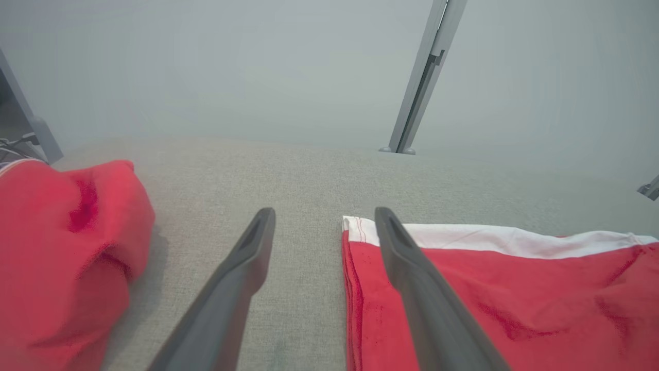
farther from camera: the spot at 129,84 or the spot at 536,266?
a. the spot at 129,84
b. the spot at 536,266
a
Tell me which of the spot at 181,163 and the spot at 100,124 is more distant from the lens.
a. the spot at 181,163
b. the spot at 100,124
b
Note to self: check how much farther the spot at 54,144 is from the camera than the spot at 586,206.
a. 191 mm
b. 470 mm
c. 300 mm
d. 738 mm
c
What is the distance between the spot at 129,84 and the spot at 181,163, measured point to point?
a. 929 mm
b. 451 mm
b
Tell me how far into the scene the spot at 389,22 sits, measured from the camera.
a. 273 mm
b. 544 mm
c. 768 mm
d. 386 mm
b
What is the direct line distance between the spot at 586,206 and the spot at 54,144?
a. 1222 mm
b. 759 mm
a
